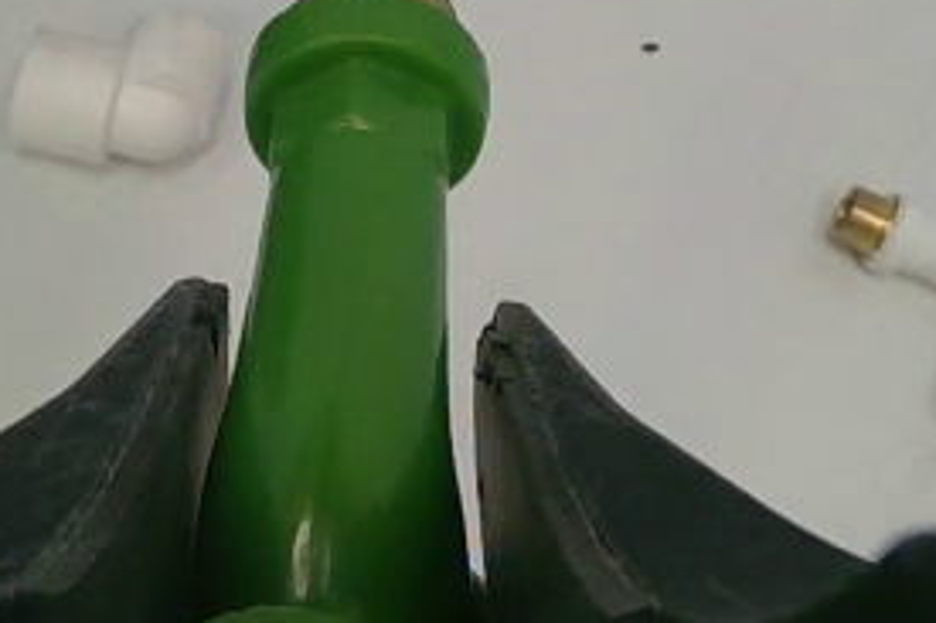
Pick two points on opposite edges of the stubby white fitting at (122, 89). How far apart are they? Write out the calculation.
Real size ≈ 6.2 cm
Edges: (16, 95), (224, 85)
Size in pixels = √((224 - 16)² + (95 - 85)²) = 208 px
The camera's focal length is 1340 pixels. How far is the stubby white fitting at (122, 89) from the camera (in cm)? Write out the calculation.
Depth = focal length × real size / size in pixels = 1340 × 6.2 / 208 = 39.9 cm
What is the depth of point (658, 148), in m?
0.459
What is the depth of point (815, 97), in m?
0.486
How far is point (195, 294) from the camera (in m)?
0.144
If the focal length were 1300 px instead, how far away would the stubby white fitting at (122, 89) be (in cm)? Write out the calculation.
Depth = focal length × real size / size in pixels = 1300 × 6.2 / 208 = 38.8 cm
